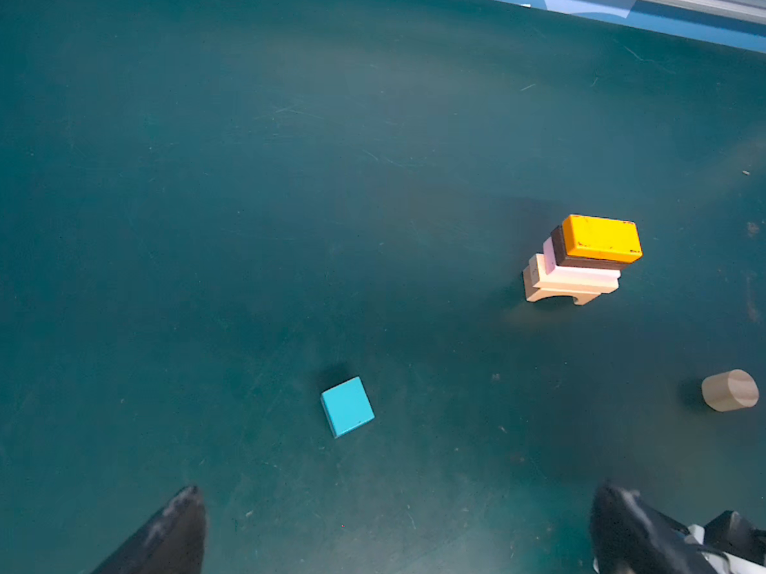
Question: From the camera's view, which side of the teal cube at <346, 407> should you push, right or left, to slide it toward the tan arch?
Answer: left

Question: Setting something down next to the tan short cylinder at <730, 388> but not between the tan short cylinder at <730, 388> and the tan arch, which side of the tan short cylinder at <730, 388> should it go, right or left?
Answer: right

Question: In the camera image, the teal cube at <346, 407> is present on which side of the tan short cylinder at <730, 388>: left or right?
Answer: left

